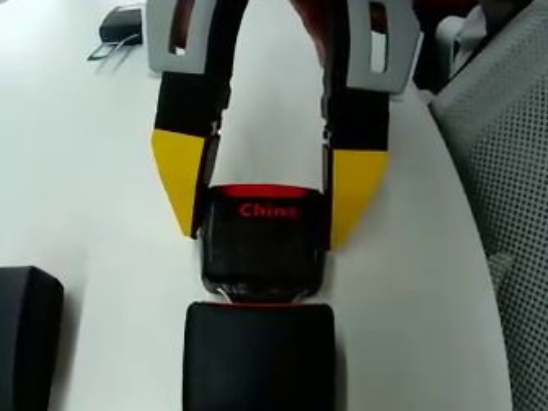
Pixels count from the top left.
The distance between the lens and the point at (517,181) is 0.17 meters.
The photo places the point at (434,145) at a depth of 0.20 meters.
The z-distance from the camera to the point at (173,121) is 0.12 meters.
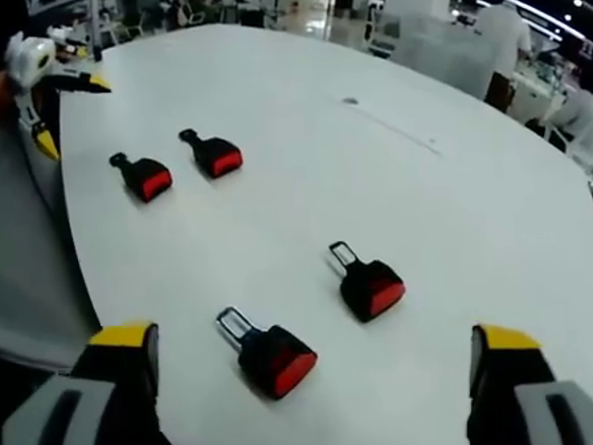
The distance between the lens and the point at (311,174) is 0.39 meters.
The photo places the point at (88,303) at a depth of 0.24 meters.
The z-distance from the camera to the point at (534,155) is 0.57 meters.
